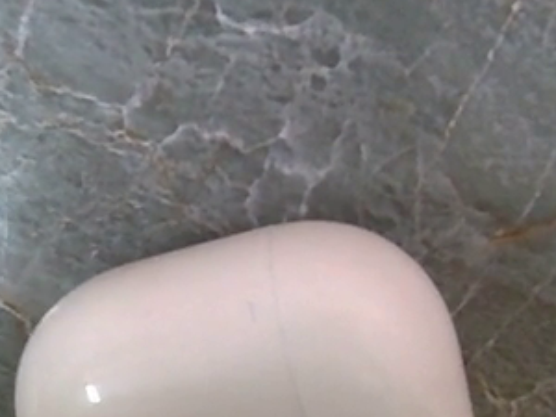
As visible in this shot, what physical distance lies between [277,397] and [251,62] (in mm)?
33

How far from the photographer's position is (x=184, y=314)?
69 millimetres

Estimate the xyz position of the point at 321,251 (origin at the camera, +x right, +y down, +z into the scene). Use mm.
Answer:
(4, 4, 70)

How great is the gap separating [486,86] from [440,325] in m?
0.025

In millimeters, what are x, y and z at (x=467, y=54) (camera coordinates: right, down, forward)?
(19, -15, 74)

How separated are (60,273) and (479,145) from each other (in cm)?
4.8

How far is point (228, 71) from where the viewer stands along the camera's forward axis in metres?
0.075

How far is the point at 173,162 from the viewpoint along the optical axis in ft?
0.254

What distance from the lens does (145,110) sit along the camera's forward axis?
7.6 cm

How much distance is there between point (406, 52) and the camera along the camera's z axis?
0.074 meters

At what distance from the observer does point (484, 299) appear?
8.1 cm

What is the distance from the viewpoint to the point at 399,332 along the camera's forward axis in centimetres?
6.9

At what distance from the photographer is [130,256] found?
0.264 ft

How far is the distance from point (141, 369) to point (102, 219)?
0.062ft

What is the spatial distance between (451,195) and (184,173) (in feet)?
0.094

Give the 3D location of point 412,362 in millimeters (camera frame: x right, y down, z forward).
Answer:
(13, 15, 69)

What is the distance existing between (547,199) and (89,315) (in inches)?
1.95

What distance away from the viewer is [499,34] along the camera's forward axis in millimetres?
73
